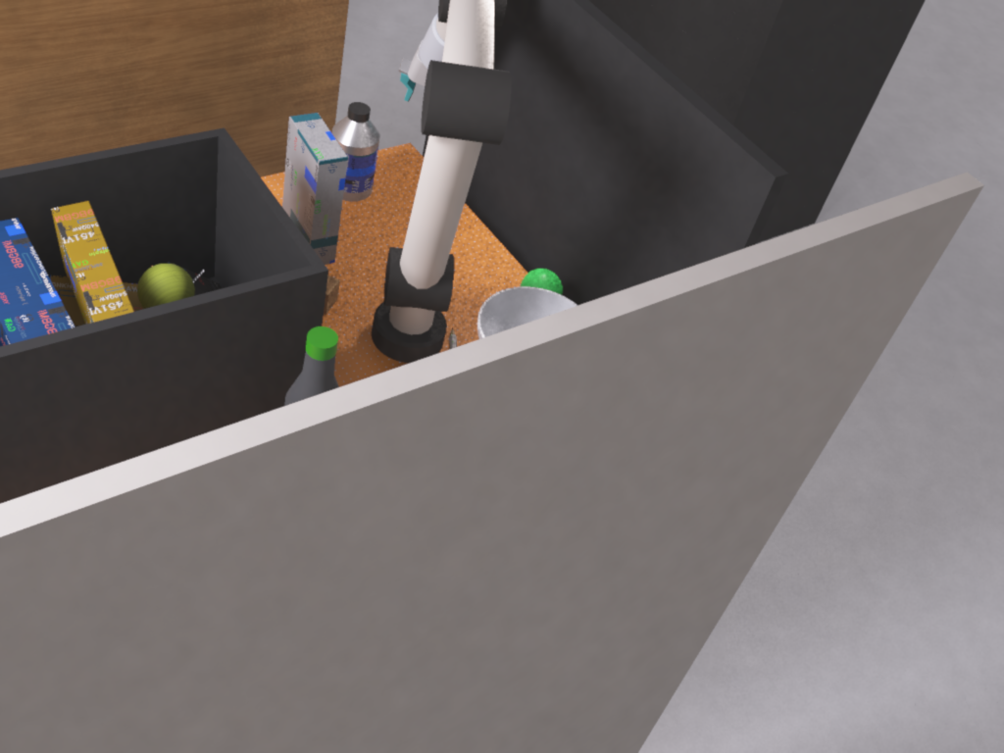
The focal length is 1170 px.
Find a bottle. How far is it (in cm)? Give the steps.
Location: (358, 150)
Edge pixels: (351, 103), (366, 197)
Size in the image = √((366 − 351)² + (197 − 103)²) = 95 px
Actual size ≈ 13.9 cm
Depth = focal length × actual size ÷ size in the image = 1170 × 13.9 ÷ 95 = 171.2 cm
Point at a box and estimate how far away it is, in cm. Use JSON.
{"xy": [89, 264], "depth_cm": 120.1}
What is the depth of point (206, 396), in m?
1.251
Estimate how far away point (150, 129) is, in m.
1.775
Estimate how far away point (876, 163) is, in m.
3.576
